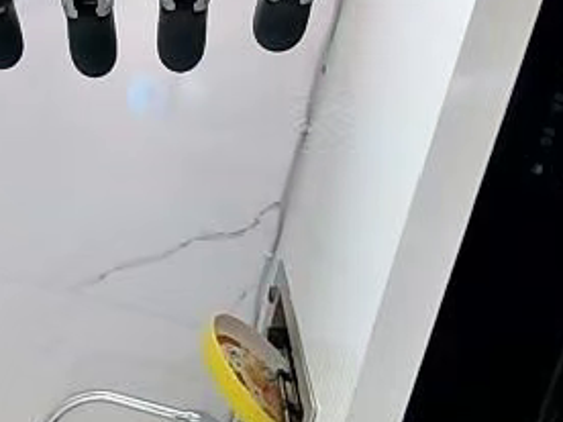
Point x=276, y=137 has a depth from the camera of 98.4 centimetres.
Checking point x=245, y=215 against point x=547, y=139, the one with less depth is point x=547, y=139.
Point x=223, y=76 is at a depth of 95.0 centimetres.
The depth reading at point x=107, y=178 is 98.7 centimetres.
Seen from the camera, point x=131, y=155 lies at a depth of 97.8 centimetres.
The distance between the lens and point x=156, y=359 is 109.0 centimetres.
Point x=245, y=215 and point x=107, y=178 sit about 22.5 centimetres from each other.
